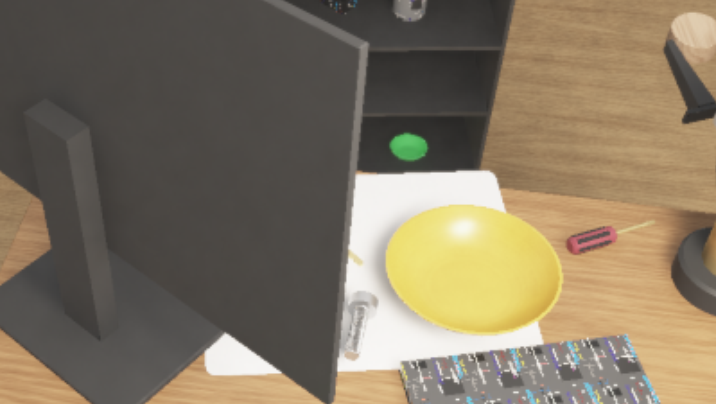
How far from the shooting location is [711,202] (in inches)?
103.49

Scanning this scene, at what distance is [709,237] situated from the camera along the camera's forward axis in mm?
1146

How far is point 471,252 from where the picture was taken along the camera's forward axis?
1.185 meters

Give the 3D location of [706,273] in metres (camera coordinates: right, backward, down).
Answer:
(0.354, -1.147, 0.075)

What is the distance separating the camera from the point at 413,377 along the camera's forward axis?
1.048 metres

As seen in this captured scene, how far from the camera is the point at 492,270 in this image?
3.841 feet

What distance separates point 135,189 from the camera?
0.891 metres

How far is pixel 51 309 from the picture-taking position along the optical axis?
3.541 feet

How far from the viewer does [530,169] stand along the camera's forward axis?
105.07 inches

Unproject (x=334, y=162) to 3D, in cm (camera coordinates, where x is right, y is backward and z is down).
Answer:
(-1.6, -70.0, -2.5)

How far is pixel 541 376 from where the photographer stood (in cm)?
106.2

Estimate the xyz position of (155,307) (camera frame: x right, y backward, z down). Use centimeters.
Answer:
(-21.0, -109.2, 10.9)
